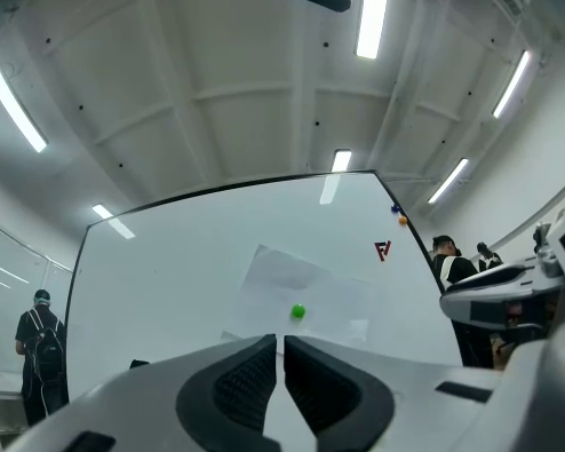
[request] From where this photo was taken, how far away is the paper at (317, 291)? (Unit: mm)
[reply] Depth: 374 mm.
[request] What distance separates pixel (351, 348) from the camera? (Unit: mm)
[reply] That's 298 mm.
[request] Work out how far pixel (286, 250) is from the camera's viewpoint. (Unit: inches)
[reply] Somewhere near 17.2 in.
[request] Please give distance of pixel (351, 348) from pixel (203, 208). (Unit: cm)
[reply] About 55.7 cm, straight-line.
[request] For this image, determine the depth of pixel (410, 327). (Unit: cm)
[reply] The camera is 31.7 cm from pixel (410, 327).
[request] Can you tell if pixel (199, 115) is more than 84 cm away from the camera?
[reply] yep
